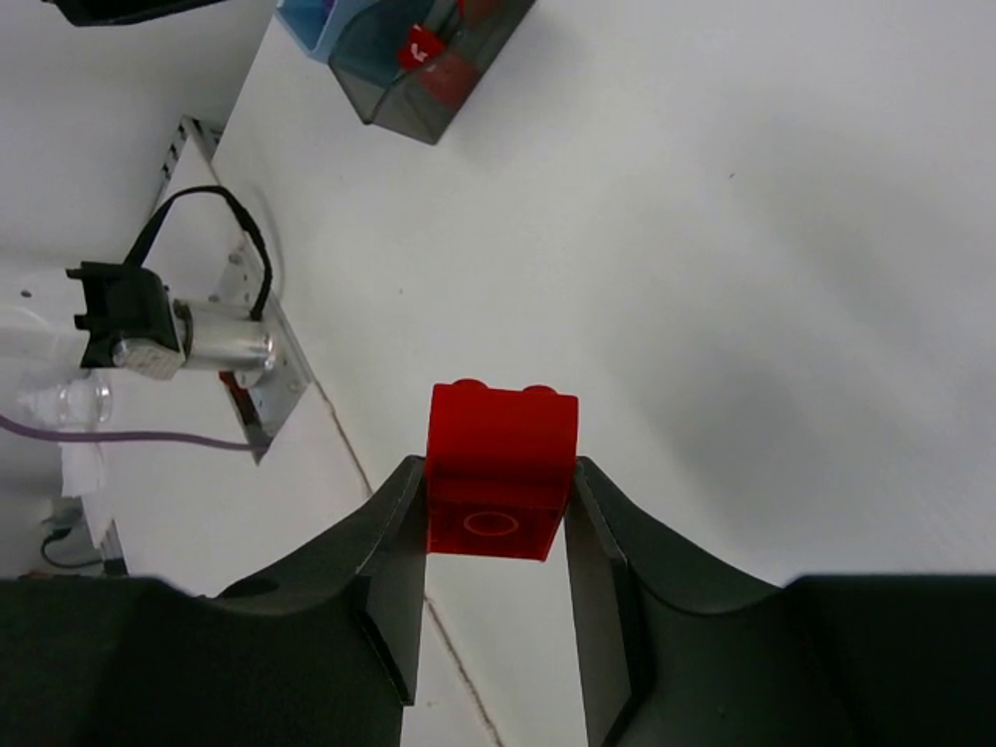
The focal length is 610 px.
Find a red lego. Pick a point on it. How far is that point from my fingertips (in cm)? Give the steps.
Where the fingertips would meet: at (497, 470), depth ≈ 14.9 cm
Red lego: at (503, 447), depth ≈ 12.8 cm
Ahead = object depth − fingertip depth = 12.8 − 14.9 = -2.1 cm
Right of the fingertips ≈ 0.2 cm
Down from the fingertips ≈ -0.8 cm
Distance = √(ahead² + right² + down²) = √((-2.1)² + 0.2² + (-0.8)²) = 2.3 cm
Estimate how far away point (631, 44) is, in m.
0.360
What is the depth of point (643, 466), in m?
0.352
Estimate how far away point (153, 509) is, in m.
0.790
